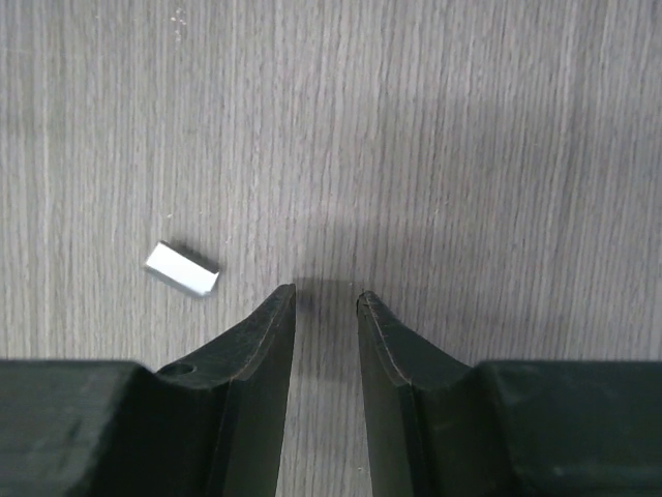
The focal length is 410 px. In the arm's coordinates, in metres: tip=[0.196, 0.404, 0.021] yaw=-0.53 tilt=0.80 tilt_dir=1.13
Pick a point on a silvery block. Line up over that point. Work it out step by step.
Silvery block: pixel (182, 269)
Where the gripper would land: (326, 294)
Offset right in the image ≈ -0.056 m
Offset up in the image ≈ 0.008 m
Image right, in the arm's axes = (cos(yaw), sin(yaw)) = (cos(-0.53), sin(-0.53)) = (0.863, -0.506)
Image up, in the arm's axes = (-sin(yaw), cos(yaw)) = (0.506, 0.863)
Move = offset right * image right + offset up * image up = -0.056 * (0.863, -0.506) + 0.008 * (0.506, 0.863) = (-0.044, 0.035) m
New position = tip + move = (0.196, 0.404) + (-0.044, 0.035) = (0.152, 0.439) m
Distance to move = sqrt((-0.044)^2 + 0.035^2) = 0.056 m
Lined up before the move (within 0.02 m)? 0.056 >= 0.02, so no
